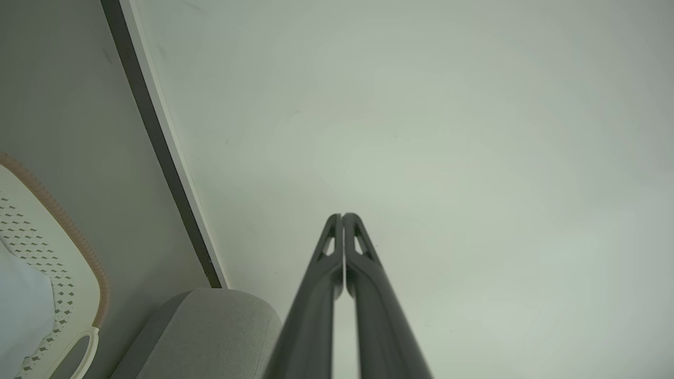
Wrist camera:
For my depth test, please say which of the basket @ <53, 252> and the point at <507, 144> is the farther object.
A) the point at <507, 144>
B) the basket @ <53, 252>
A)
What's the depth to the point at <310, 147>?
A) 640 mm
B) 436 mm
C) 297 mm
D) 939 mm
A)
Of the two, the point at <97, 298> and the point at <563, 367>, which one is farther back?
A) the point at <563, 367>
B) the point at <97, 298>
A)
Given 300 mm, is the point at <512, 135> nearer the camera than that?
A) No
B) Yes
A)
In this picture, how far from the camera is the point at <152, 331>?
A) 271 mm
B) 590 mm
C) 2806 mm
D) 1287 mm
B)
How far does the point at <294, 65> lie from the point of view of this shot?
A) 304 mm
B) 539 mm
B)
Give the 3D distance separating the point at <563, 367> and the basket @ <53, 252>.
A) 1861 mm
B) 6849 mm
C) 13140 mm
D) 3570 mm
A)
